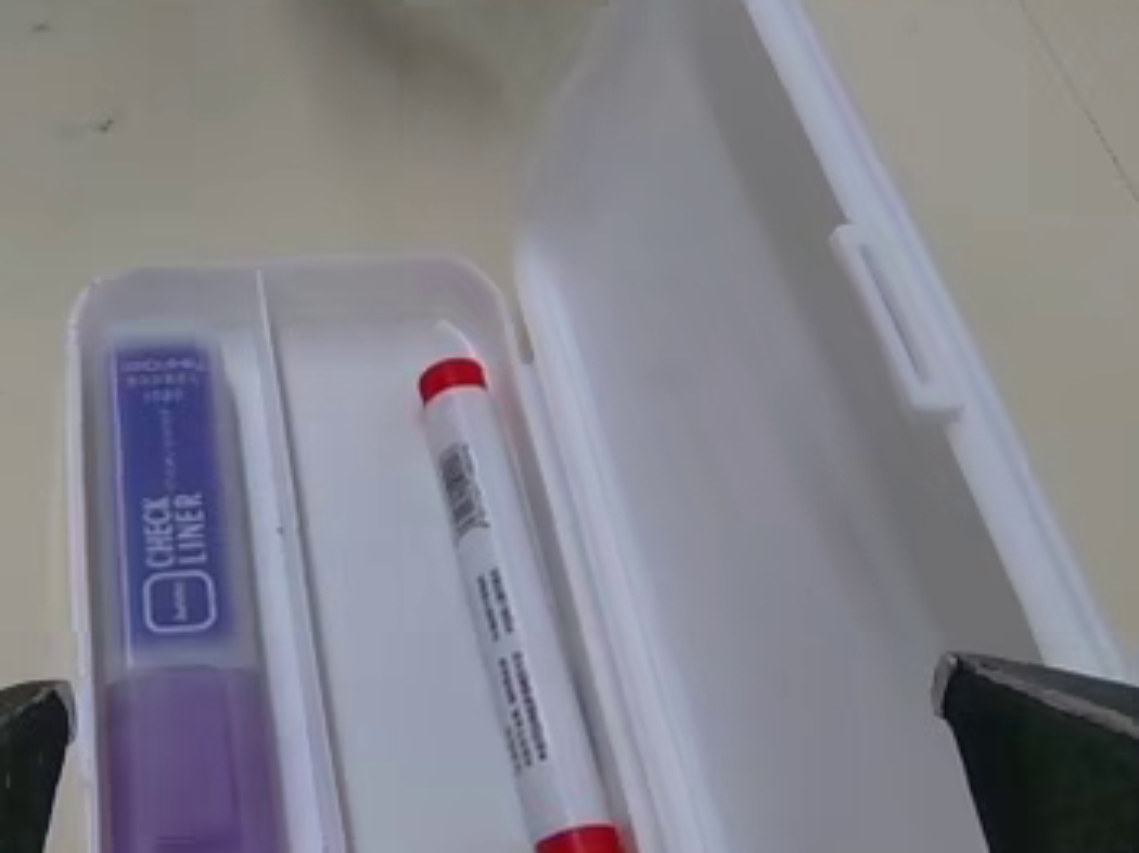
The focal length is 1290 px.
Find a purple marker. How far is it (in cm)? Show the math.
Position in the image: (190, 727)
Edge pixels: (103, 628), (255, 615)
Size in pixels = √((255 − 103)² + (628 − 615)²) = 153 px
Physical size ≈ 2.6 cm
Distance = focal length × physical size / size in pixels = 1290 × 2.6 / 153 = 21.9 cm
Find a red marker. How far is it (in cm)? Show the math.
Position in the image: (574, 831)
Edge pixels: (500, 711), (575, 690)
Size in pixels = √((575 − 500)² + (711 − 690)²) = 78 px
Physical size ≈ 1.4 cm
Distance = focal length × physical size / size in pixels = 1290 × 1.4 / 78 = 23.2 cm
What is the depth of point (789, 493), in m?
0.18
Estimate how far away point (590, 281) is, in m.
0.25
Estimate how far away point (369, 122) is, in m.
0.31
